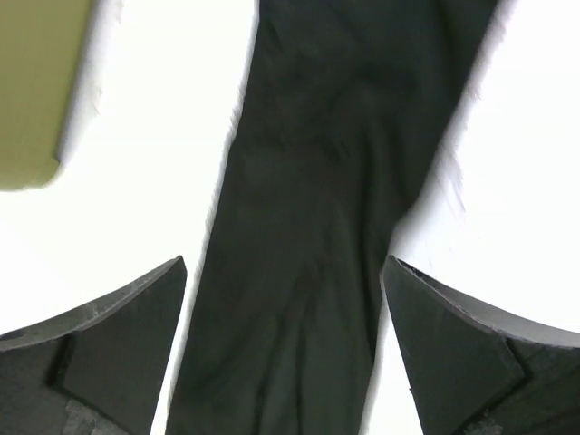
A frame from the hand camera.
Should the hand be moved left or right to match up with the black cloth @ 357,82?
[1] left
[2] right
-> [2] right
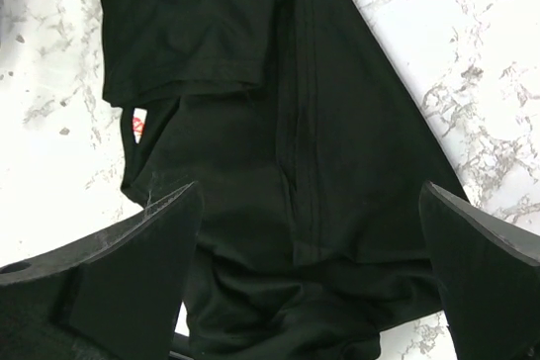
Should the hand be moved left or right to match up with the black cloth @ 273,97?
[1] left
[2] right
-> [1] left
